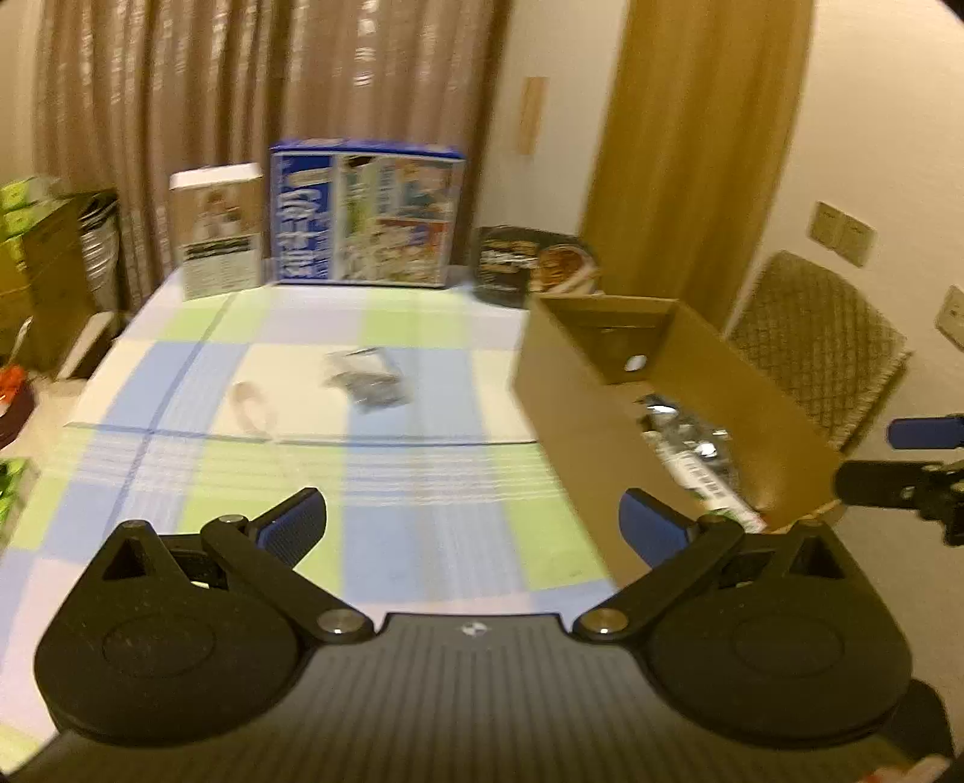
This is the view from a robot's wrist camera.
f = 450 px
A grasp on the small packet at x=366, y=373 requires a jaw opening of about 8.3 centimetres.
The estimated distance from the small packet at x=366, y=373 to the cardboard box at x=356, y=210 is 26.4 centimetres.
The small packet at x=366, y=373 has a depth from the camera of 51.9 centimetres.
